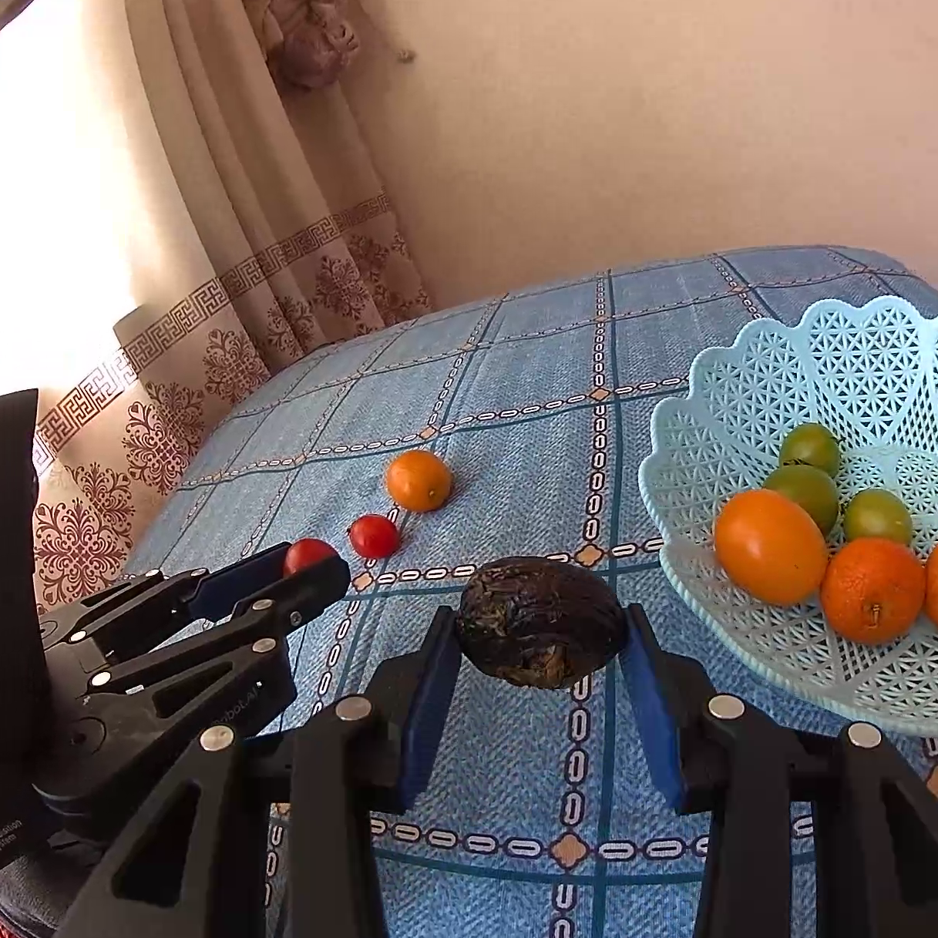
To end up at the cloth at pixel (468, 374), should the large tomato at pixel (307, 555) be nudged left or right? right
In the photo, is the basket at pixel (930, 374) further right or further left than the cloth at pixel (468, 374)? right
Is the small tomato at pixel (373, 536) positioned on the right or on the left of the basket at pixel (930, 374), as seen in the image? left
